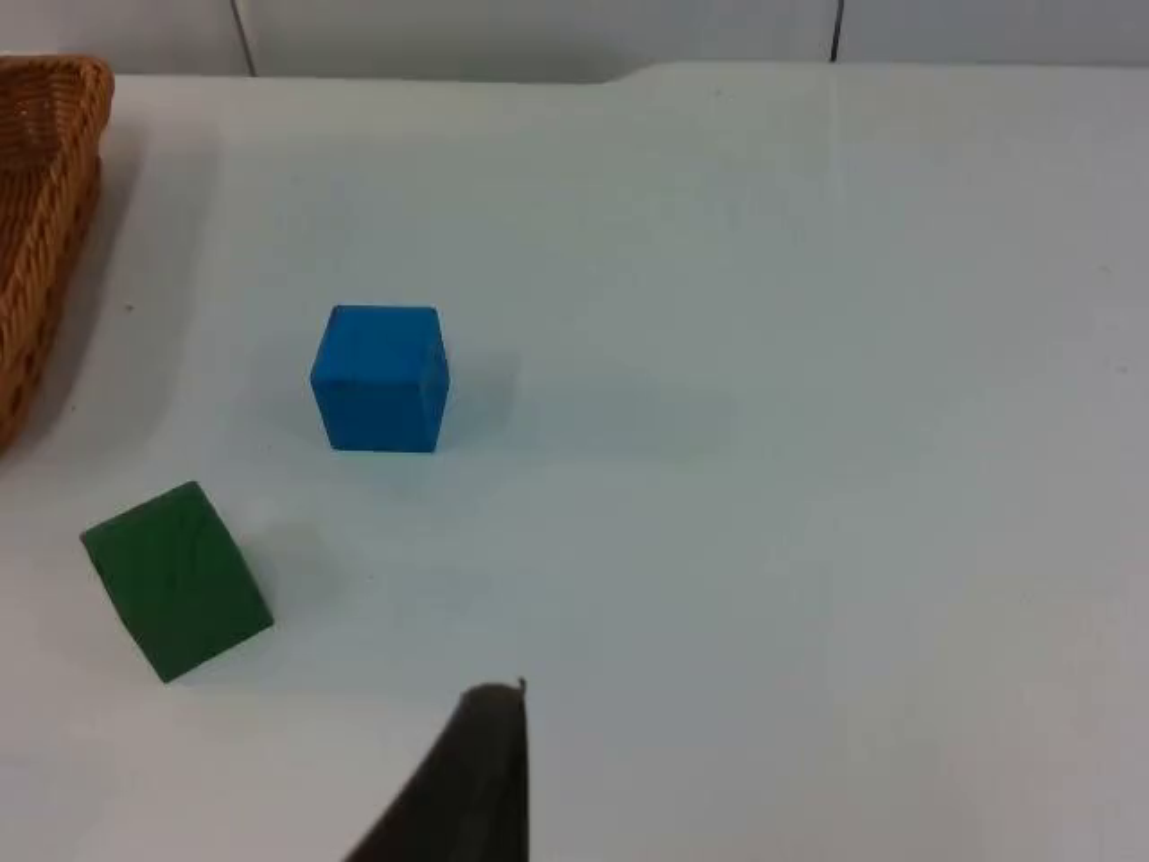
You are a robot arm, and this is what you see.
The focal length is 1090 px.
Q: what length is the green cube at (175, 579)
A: About 68 millimeters.
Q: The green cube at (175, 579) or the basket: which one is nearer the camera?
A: The green cube.
